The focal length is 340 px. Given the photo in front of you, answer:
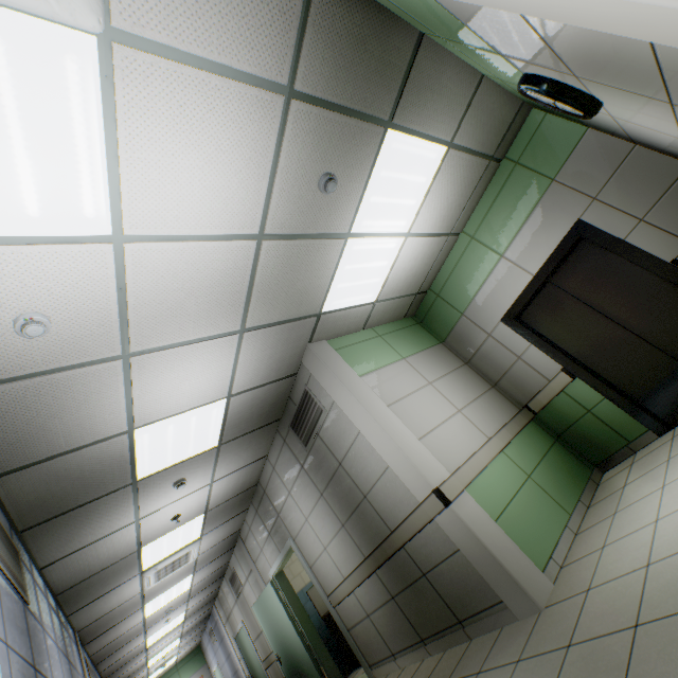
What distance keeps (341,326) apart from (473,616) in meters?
3.32

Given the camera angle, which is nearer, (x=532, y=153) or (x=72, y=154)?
(x=72, y=154)

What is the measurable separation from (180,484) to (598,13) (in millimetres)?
5254

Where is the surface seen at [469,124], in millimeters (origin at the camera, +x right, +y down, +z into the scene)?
(1333, -2186, 3455)

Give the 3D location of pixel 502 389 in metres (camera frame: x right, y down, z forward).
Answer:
(2.38, 0.73, 4.94)

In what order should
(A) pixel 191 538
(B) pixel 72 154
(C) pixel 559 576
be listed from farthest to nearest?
(A) pixel 191 538 > (C) pixel 559 576 > (B) pixel 72 154

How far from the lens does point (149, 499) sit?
4289 mm

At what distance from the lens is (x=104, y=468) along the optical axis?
133 inches

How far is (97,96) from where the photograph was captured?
1.62 m

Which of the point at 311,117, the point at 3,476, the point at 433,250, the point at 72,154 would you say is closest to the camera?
the point at 72,154

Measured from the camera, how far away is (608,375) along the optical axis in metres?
4.07

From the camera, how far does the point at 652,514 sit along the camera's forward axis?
2584 millimetres

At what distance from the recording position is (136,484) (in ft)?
12.8

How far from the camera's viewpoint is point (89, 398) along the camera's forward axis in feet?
8.91

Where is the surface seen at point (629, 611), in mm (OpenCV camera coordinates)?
(1658, 1555, 1933)

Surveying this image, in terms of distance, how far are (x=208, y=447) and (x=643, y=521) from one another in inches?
172

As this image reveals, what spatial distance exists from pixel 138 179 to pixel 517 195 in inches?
166

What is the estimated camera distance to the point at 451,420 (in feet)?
13.4

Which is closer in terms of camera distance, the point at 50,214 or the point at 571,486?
the point at 50,214

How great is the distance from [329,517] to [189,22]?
5.13 metres

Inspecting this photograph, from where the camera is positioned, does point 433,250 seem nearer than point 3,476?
No

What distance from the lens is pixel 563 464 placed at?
13.6 ft

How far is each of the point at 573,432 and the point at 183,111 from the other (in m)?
5.24
